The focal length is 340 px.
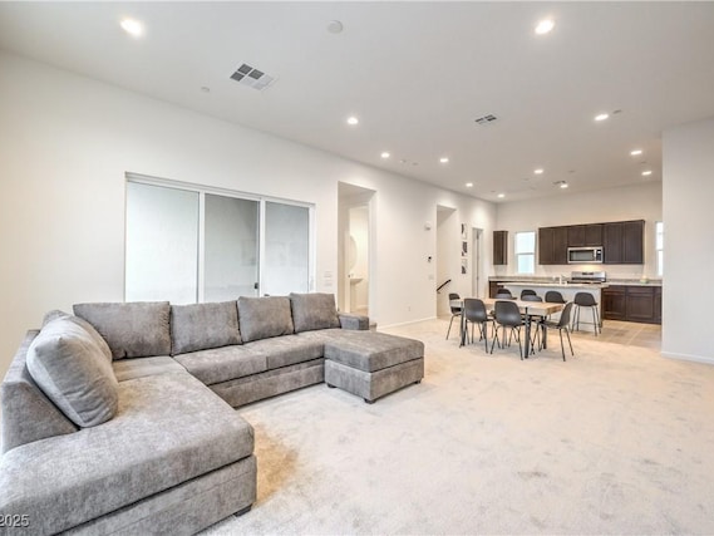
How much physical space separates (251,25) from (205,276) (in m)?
2.86

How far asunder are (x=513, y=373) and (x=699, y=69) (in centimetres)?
348

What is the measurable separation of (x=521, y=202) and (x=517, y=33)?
25.4ft

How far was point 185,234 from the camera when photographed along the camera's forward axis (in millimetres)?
4290

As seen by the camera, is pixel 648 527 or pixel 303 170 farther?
pixel 303 170

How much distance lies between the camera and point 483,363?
435cm

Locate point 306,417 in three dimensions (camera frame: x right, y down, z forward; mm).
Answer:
(-412, 1229, 2842)

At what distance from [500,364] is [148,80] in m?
5.08

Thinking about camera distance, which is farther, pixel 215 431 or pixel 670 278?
pixel 670 278

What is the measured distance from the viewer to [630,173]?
6831mm

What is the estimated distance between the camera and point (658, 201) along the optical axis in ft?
24.9

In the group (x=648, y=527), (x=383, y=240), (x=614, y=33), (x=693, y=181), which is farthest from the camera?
(x=383, y=240)

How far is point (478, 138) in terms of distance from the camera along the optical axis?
5.01m

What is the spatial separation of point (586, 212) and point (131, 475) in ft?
33.1

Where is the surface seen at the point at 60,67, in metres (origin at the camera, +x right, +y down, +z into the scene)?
(-2.84, -1.93, 3.34)

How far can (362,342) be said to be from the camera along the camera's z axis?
11.6ft

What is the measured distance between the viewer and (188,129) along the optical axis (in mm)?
4176

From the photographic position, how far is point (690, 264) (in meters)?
4.42

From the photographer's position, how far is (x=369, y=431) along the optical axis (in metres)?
2.59

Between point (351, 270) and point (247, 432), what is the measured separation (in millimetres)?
7034

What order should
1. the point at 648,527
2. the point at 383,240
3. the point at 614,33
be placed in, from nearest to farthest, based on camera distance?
1. the point at 648,527
2. the point at 614,33
3. the point at 383,240

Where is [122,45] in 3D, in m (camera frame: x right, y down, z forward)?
(-2.03, -1.92, 3.01)

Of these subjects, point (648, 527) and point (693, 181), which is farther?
point (693, 181)
